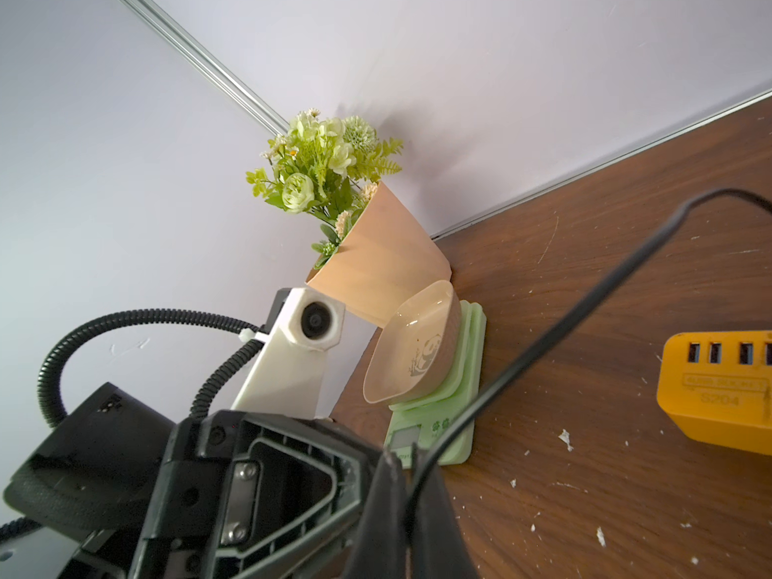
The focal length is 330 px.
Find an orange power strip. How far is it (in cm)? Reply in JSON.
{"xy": [736, 394], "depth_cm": 16.0}
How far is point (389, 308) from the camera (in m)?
0.511
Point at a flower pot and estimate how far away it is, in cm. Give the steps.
Position in the image: (386, 262)
Endpoints: (354, 314), (419, 224)
Size in the image = √((419 - 354)² + (314 - 224)²) = 111 px
True size ≈ 16.5 cm
Depth = focal length · true size / size in the image = 330 · 16.5 / 111 = 49.1 cm
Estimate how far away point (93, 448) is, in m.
0.165
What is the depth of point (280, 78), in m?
0.618
